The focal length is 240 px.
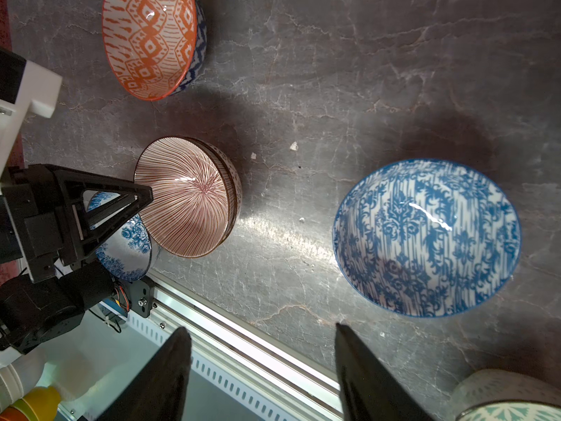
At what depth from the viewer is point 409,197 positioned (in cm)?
22.3

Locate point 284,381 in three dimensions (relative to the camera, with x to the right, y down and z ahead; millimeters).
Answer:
(4, 222, 335)

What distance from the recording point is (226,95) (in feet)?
0.85

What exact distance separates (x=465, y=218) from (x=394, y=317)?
0.12 m

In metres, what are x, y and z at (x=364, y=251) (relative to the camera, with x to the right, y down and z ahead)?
(0.079, 0.036, 0.236)

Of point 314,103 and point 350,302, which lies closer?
point 314,103

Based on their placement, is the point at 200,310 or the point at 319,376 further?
the point at 200,310

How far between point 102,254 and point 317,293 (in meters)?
0.30

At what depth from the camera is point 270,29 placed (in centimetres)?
23.1

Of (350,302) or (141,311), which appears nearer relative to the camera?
(350,302)

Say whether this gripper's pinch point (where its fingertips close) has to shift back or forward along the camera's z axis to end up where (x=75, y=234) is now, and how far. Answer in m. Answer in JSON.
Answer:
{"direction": "forward", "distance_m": 0.074}

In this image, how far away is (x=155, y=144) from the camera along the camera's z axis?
0.712ft

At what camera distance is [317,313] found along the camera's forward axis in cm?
29.4

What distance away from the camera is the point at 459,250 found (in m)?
0.21

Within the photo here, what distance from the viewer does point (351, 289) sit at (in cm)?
27.3

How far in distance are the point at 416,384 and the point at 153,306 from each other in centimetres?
37.8

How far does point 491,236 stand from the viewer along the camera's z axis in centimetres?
18.7

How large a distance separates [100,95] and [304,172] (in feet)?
1.02

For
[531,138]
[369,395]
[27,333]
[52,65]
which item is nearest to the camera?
[369,395]

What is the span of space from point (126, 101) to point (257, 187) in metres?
0.22

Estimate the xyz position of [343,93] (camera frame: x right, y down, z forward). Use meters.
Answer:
(0.058, -0.103, 0.227)

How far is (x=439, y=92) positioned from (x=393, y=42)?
0.06 metres

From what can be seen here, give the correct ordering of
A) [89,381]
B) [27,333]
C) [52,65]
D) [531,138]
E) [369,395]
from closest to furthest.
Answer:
1. [369,395]
2. [531,138]
3. [27,333]
4. [52,65]
5. [89,381]

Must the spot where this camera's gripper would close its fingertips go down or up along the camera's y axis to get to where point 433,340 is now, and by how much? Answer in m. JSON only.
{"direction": "down", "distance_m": 0.075}

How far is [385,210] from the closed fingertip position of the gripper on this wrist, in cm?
17.9

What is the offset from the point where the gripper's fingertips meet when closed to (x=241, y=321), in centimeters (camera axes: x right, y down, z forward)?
(-4.8, 9.7, 23.8)

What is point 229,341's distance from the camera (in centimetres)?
34.9
